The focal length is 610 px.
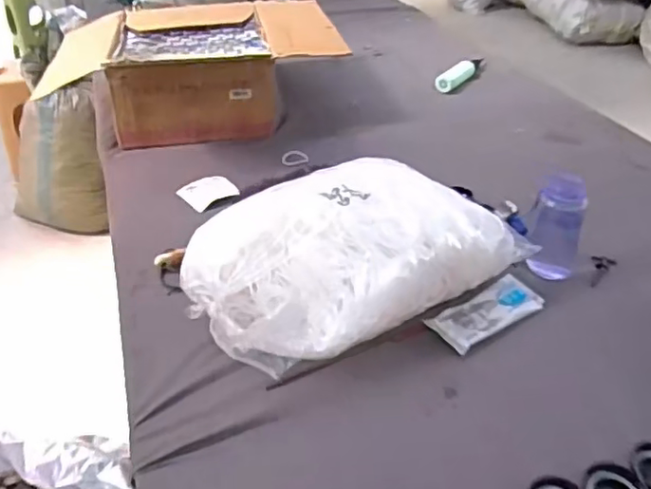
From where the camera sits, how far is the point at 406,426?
2.762ft

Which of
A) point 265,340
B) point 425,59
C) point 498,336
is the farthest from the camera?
point 425,59

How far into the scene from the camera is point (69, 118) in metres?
2.179

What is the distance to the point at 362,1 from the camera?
246.9 centimetres

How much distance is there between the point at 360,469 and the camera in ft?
2.713

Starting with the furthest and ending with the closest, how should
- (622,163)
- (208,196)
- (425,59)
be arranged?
1. (425,59)
2. (622,163)
3. (208,196)

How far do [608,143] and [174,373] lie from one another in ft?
3.815

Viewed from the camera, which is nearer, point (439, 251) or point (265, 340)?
point (265, 340)

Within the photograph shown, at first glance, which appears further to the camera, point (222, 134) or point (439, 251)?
point (222, 134)

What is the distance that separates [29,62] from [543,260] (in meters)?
2.107

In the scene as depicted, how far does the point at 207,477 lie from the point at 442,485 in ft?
1.005

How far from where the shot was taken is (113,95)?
1.370m

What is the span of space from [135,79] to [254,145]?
1.124 feet

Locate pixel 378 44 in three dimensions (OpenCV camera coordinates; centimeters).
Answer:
(18.9, -72.4, 216.0)

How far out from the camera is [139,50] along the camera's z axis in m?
1.532

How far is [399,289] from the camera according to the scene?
2.874 ft

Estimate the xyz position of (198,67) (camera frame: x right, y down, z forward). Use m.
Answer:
(-0.292, -0.407, 1.373)

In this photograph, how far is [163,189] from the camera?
1279 millimetres

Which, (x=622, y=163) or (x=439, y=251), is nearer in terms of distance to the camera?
(x=439, y=251)

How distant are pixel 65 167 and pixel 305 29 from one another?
3.910 feet

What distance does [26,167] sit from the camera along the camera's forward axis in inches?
95.05

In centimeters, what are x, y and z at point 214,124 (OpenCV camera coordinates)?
(-27.6, -29.8, 149.1)
